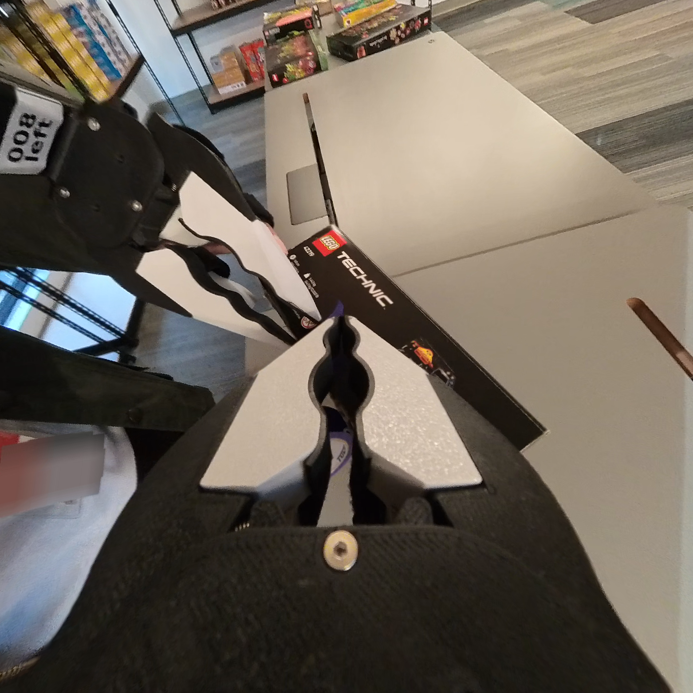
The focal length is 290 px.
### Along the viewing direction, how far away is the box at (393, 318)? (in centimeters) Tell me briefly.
The depth of the box at (393, 318) is 16.8 centimeters.

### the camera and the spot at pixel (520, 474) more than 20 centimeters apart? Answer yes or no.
no

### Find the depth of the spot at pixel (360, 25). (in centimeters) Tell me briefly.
Relative to the camera, the spot at pixel (360, 25) sits at a depth of 131.4 centimeters.

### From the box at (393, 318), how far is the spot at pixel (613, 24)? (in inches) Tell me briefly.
The box at (393, 318) and the spot at pixel (613, 24) are 156.4 inches apart.

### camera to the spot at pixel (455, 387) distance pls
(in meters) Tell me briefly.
The range from the camera to the spot at pixel (455, 387) is 0.141 meters.

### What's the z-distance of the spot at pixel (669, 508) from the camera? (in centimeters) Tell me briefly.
From the viewpoint of this photo, the spot at pixel (669, 508) is 30.0 centimeters away.

